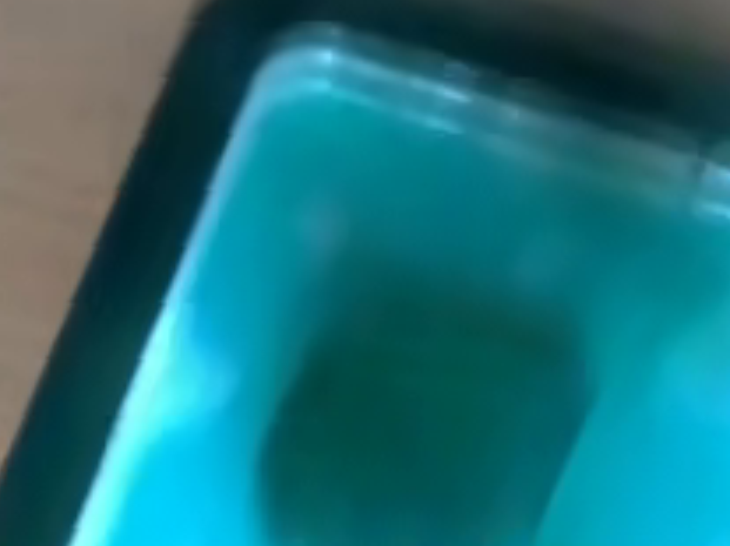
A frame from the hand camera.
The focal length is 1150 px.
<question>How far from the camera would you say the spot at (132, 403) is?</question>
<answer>25.7 cm.</answer>
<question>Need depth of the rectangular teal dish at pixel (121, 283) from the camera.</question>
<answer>25.8 cm.</answer>
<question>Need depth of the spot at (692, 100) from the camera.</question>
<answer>27.3 cm.</answer>
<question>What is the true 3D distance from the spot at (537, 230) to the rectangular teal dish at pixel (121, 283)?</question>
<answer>9.6 cm.</answer>
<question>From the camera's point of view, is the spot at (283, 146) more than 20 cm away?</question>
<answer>Yes.</answer>
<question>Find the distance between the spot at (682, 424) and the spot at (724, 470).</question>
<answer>1.4 cm.</answer>
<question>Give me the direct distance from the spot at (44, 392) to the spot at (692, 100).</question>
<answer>16.2 cm.</answer>
